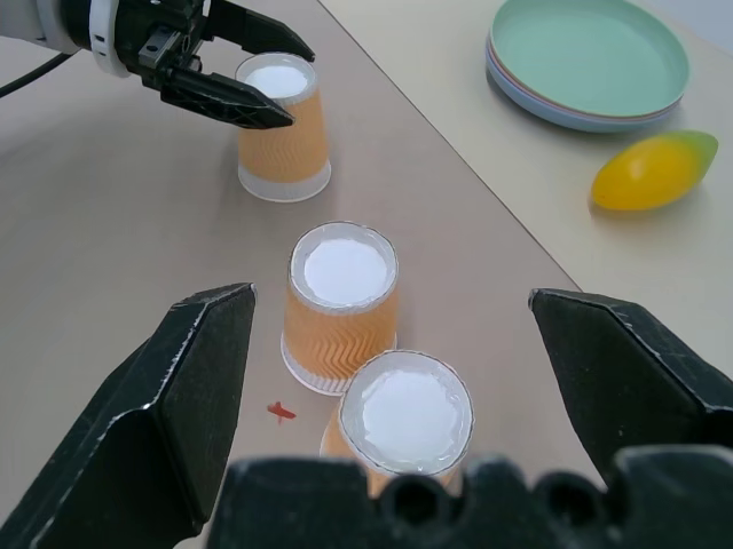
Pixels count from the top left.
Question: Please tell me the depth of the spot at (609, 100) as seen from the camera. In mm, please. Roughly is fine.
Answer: 457

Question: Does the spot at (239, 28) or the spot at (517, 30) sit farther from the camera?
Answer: spot at (517, 30)

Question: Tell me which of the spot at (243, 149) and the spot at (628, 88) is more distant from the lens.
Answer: spot at (628, 88)

